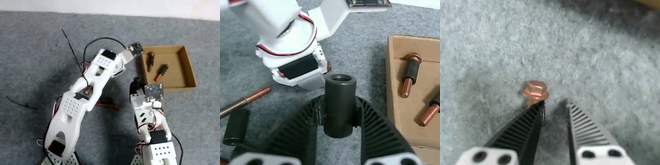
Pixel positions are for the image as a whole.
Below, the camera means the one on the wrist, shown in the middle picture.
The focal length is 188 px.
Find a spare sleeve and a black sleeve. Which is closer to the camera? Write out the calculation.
Spare sleeve: at (236, 127), depth ≈ 18.7 cm
Black sleeve: at (339, 90), depth ≈ 10.8 cm
Compare the depths: 10.8 < 18.7
Closer to the camera: black sleeve
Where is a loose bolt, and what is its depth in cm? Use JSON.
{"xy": [242, 102], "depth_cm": 21.3}
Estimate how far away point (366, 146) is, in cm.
8.7
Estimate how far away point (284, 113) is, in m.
0.21
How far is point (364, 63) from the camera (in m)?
0.28
